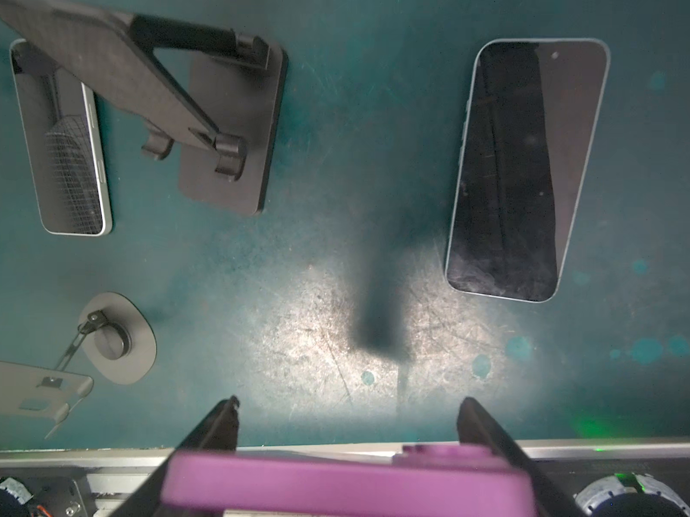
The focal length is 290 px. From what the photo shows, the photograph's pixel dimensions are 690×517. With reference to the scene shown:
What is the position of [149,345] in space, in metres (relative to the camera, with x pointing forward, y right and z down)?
(0.274, -0.180, 0.075)

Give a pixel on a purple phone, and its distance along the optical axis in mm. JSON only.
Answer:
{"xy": [345, 484], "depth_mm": 50}

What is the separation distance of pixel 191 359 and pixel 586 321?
1.025ft

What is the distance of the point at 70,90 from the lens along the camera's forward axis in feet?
0.784

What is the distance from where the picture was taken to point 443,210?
19.9 centimetres

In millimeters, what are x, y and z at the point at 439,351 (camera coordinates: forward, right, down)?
(219, 71, 65)

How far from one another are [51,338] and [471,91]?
0.431 metres

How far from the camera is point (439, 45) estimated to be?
18.1 cm

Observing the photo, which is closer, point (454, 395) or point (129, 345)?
point (454, 395)

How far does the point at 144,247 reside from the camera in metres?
0.256

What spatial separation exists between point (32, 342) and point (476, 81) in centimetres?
46.1

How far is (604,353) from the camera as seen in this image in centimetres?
19.5

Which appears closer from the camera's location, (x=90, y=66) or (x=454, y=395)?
(x=90, y=66)

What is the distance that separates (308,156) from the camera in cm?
21.1

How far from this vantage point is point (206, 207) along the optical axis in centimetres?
23.6

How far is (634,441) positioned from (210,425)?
27.6 centimetres

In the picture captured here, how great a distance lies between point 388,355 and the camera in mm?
228

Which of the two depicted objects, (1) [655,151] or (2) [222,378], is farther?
(2) [222,378]
